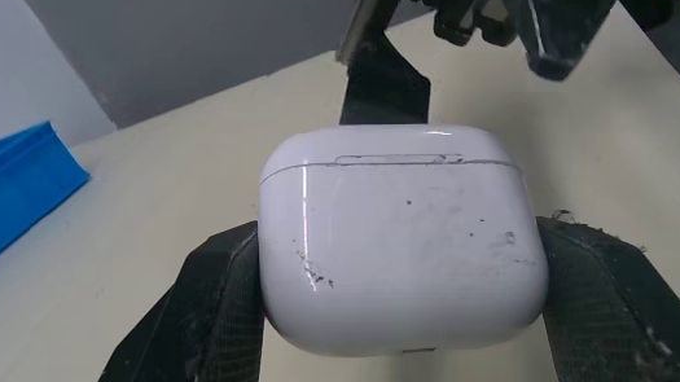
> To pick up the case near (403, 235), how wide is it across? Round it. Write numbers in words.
Five centimetres.
